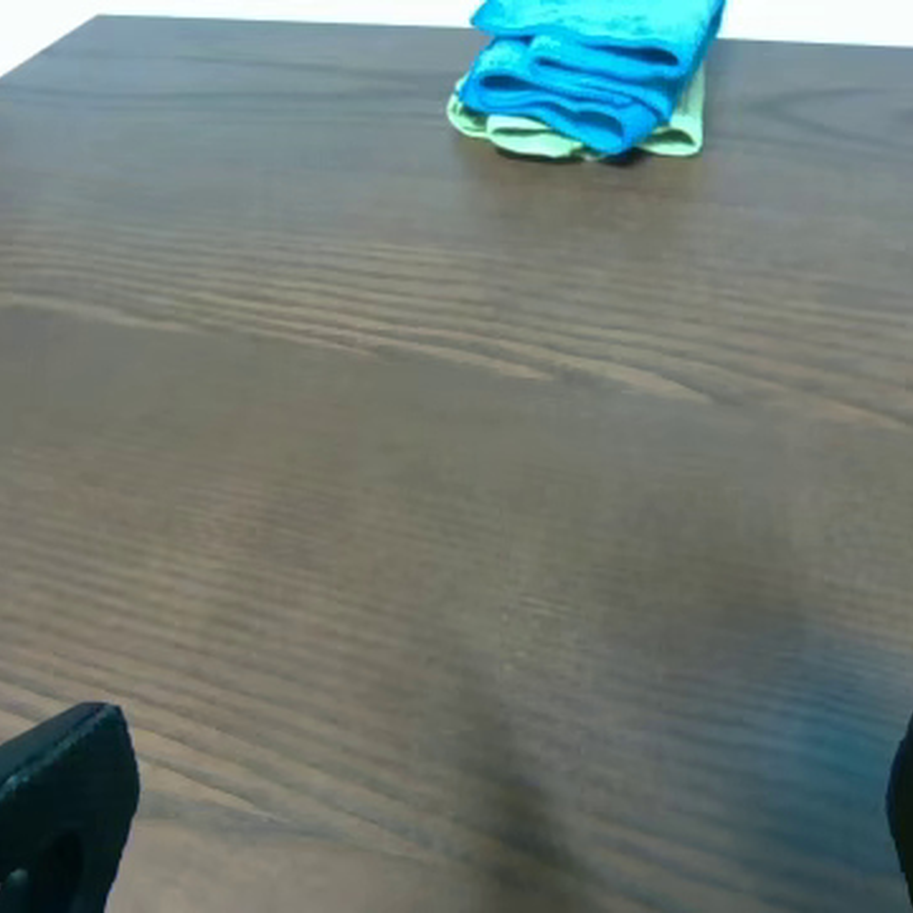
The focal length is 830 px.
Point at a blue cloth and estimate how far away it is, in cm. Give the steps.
Pixel: (587, 64)
Edge pixels: (467, 77), (688, 77)
Size in the image = 688 - 467 = 221 px
Real size ~ 11.3 cm
Distance = focal length * real size / size in the image = 830 * 11.3 / 221 = 42.4 cm
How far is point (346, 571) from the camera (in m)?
0.27
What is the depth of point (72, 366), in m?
0.35
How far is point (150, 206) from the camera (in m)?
0.44
